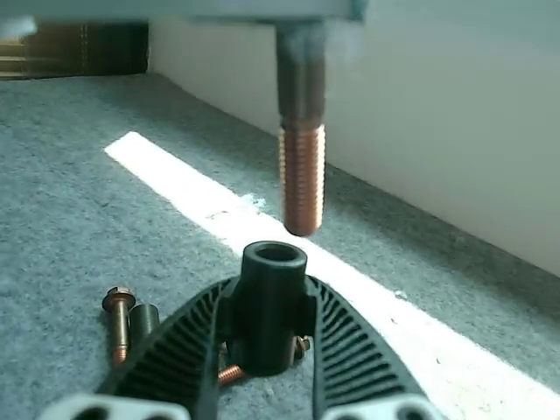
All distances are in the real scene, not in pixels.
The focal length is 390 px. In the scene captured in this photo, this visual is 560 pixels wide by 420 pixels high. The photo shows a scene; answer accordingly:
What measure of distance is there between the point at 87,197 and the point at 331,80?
32.3 cm

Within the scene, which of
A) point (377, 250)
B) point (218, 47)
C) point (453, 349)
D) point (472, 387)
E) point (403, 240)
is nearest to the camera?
point (472, 387)

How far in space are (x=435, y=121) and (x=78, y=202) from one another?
1.250 feet

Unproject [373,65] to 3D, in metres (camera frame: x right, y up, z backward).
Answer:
(0.100, 0.175, -0.474)

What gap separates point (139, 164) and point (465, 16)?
37.8cm

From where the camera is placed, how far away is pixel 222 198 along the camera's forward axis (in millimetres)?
418

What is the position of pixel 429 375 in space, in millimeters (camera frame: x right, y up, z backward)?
(97, -115, -275)

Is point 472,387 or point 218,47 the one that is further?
point 218,47

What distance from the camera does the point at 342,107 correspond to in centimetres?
51.7

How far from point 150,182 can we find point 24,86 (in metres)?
0.32

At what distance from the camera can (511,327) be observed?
1.106 feet

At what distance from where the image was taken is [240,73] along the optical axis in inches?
23.90

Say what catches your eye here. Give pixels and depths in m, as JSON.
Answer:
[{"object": "spare sleeve", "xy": [143, 322], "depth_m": 0.248}, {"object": "dark sleeve", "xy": [268, 315], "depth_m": 0.107}, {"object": "spare bolt", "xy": [117, 319], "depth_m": 0.251}]

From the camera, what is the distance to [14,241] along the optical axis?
302mm

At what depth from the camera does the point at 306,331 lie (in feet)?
0.36

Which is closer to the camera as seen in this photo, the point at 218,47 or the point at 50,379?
the point at 50,379

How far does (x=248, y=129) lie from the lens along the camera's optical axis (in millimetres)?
602

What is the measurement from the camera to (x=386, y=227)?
0.43m
